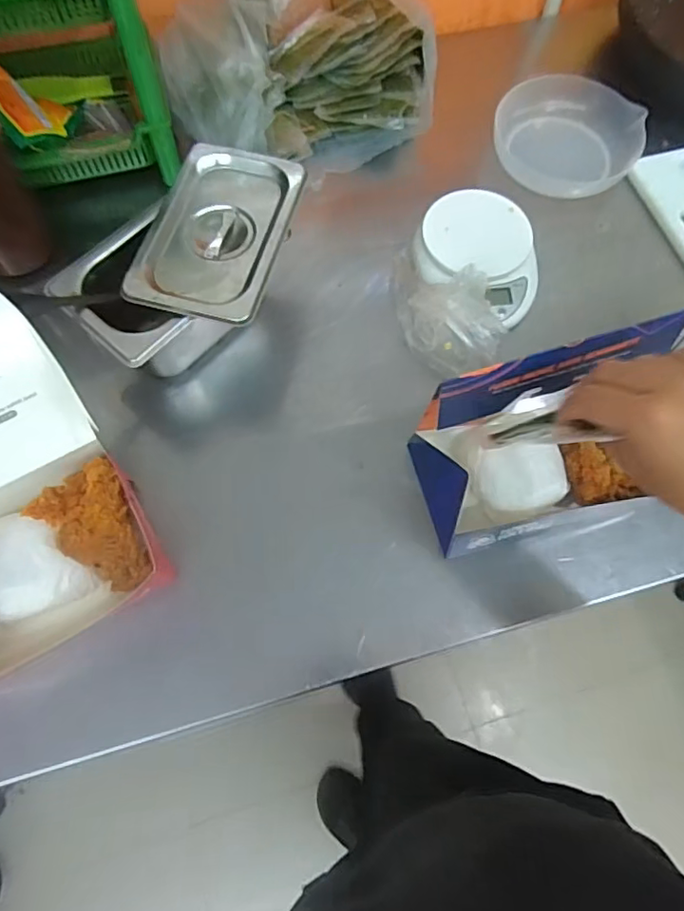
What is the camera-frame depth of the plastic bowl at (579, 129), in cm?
62.9
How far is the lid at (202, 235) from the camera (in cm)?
46.8
